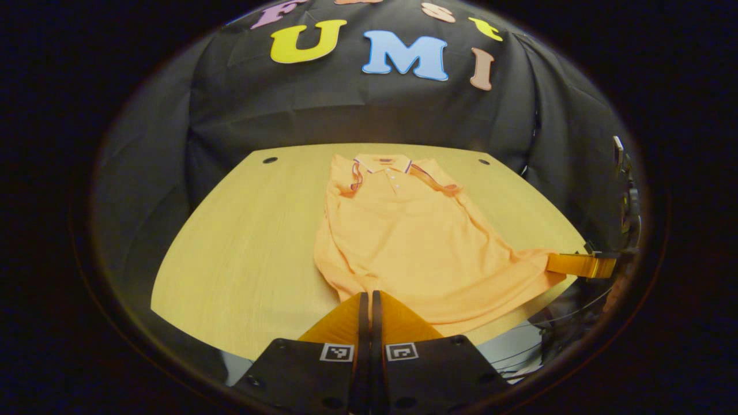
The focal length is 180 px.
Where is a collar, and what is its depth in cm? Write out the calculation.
Position in the image: (377, 162)
Opposite edges: (359, 163), (411, 164)
Size in pixels = sqrt((411 - 359)**2 + (164 - 163)**2) = 52 px
Actual size ~ 16.5 cm
Distance = focal length * actual size / size in pixels = 180 * 16.5 / 52 = 57.1 cm
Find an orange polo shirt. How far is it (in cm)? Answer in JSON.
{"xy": [408, 242], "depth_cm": 31.5}
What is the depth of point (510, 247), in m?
0.294
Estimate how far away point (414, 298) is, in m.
0.228
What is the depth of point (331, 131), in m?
0.707
